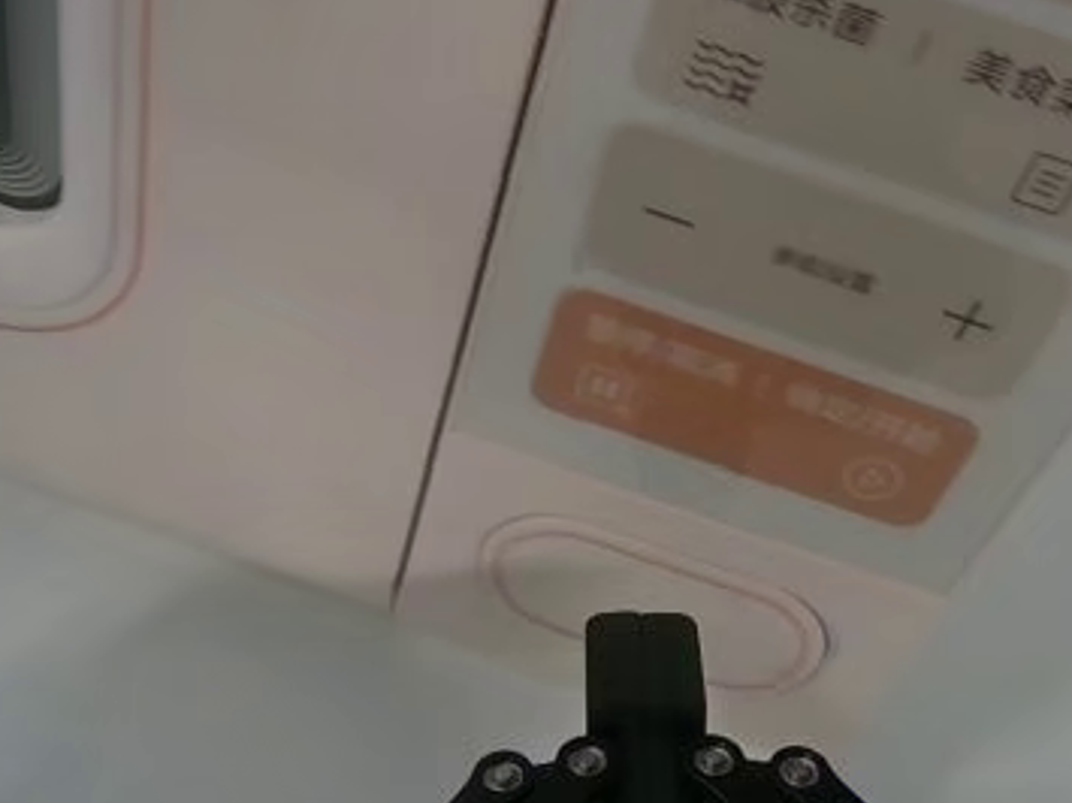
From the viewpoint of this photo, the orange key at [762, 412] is 16.1 centimeters away.
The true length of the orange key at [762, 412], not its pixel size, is 5.8 centimeters.
